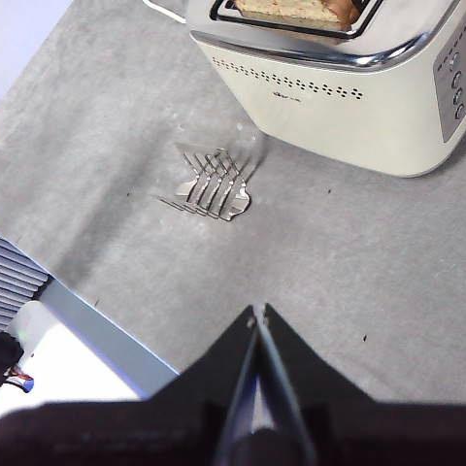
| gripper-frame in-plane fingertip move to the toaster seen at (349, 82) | right by 2.6 inches, up by 2.3 inches |
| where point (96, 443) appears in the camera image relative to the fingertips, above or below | below |
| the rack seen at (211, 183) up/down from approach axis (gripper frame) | down by 2.8 inches |
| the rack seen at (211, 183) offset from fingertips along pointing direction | 17.0 inches |
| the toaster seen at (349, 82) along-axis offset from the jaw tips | 9.4 inches |
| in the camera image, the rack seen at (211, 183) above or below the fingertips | above |
